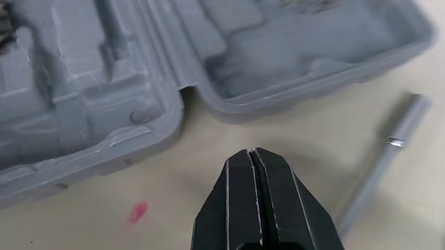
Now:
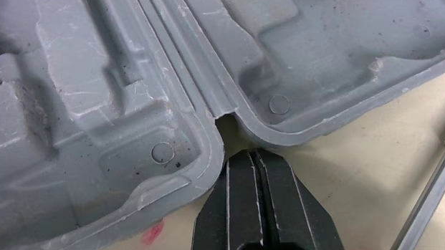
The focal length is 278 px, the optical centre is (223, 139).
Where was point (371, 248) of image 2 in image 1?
hidden
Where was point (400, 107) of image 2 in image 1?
[346, 110]
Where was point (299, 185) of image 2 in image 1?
on the gripper
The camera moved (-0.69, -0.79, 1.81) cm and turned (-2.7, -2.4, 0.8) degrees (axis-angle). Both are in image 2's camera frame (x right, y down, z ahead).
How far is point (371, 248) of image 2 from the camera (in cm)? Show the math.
Same point in image 1: hidden, so can't triangulate
Estimated depth: about 9.2 cm
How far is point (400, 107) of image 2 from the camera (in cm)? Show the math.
Same point in image 1: (346, 110)
Lens distortion: small
Without the rotation = (346, 110) rotated by (2.7, 2.4, -0.8) degrees = (361, 94)
Disparity in x = 361 - 400 = -39 px
Pixels from centre = 361 - 223 = 138 px
Depth = (focal length * move right - pixels from centre * move ahead) / disparity = (278 * (-0.69) - 138 * 1.81) / (-39) = (-191.82 - 249.78) / (-39) = -441.6 / (-39) = 11.3 cm
